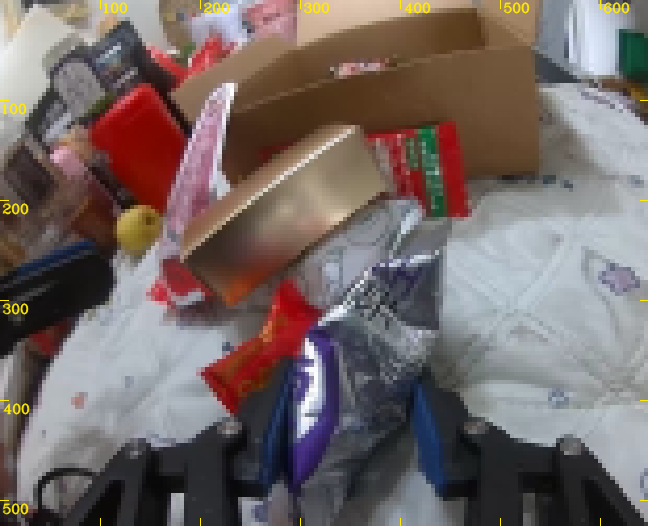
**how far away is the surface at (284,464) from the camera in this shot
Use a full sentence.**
The z-distance from the camera to the surface at (284,464) is 3.2 in.

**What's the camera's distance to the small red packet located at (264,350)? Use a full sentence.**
The camera depth at the small red packet located at (264,350) is 5.2 in.

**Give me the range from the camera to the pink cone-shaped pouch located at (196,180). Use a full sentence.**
The pink cone-shaped pouch located at (196,180) has a depth from the camera of 7.8 in.

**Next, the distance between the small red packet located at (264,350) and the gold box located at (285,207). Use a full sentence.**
The straight-line distance between the small red packet located at (264,350) and the gold box located at (285,207) is 2.5 in.

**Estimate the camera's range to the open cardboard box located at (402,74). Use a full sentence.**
The camera depth at the open cardboard box located at (402,74) is 5.9 in.

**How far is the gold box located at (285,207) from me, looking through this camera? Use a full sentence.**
The gold box located at (285,207) is at a depth of 5.7 in.

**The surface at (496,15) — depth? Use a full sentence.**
The camera sees the surface at (496,15) at a depth of 7.2 in.

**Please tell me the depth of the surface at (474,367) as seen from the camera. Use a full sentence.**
The photo places the surface at (474,367) at a depth of 4.8 in.

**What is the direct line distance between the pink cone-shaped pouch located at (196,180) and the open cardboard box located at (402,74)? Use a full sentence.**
As the crow flies, the pink cone-shaped pouch located at (196,180) to the open cardboard box located at (402,74) is 5.5 in.

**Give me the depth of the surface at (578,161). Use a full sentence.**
The distance from the camera to the surface at (578,161) is 6.5 in.

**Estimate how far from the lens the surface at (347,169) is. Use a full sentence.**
From where the picture was taken, the surface at (347,169) is about 5.8 in away.

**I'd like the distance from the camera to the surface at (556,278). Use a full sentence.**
The surface at (556,278) lies at roughly 5.0 in from the camera.

